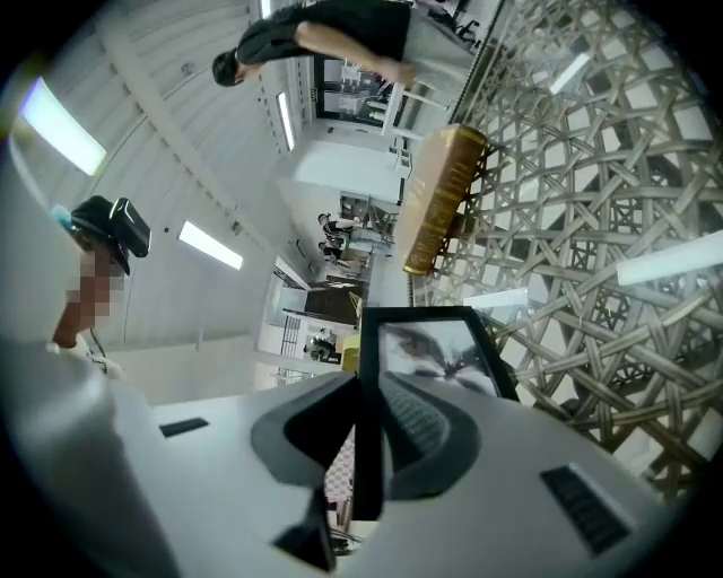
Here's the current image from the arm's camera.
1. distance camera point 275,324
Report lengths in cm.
875.8 centimetres
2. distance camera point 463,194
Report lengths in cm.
18.8 centimetres
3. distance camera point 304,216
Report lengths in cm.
420.3 centimetres
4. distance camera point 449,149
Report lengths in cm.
15.6 centimetres
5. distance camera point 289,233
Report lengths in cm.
468.5 centimetres
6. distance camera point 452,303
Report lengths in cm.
21.5 centimetres
